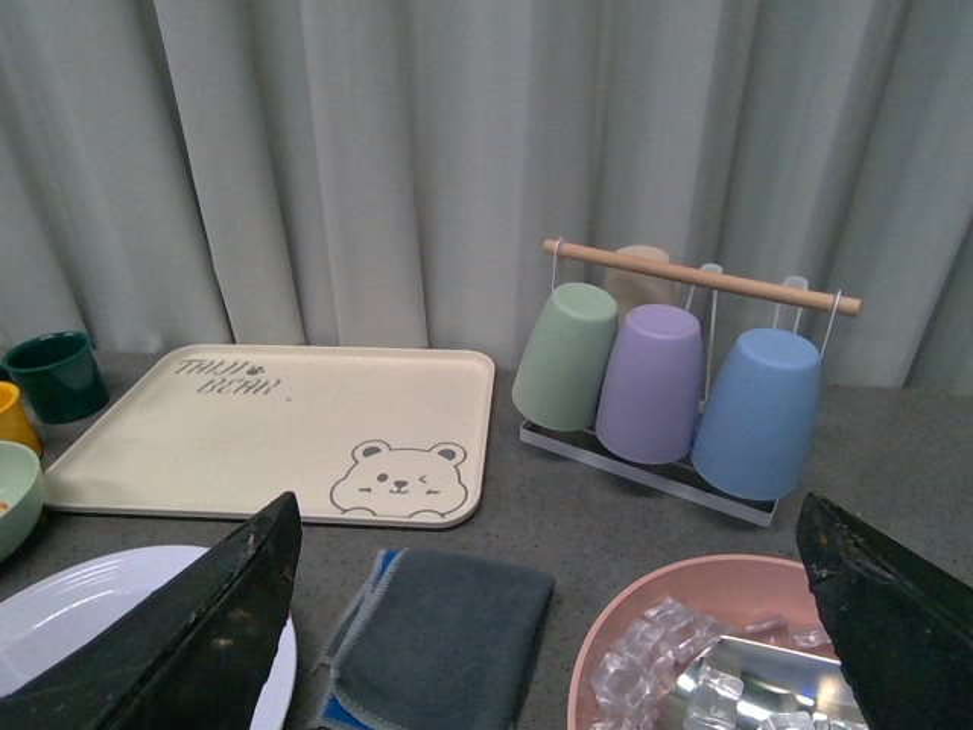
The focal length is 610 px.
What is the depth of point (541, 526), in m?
0.484
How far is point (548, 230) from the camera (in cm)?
61.2
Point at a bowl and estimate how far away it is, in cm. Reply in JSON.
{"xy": [22, 478], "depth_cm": 48.7}
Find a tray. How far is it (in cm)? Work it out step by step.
Pixel: (370, 432)
Endpoints: (93, 425), (485, 440)
Apparent size = √((485 − 93)² + (440 − 425)²) = 392 px
True size ≈ 39.1 cm
Depth = focal length × true size / apparent size = 610 × 39.1 / 392 = 60.8 cm
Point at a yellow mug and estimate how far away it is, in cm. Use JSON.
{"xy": [15, 426], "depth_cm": 53.5}
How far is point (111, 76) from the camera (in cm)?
55.0
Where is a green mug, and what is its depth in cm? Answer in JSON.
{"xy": [55, 373], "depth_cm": 58.9}
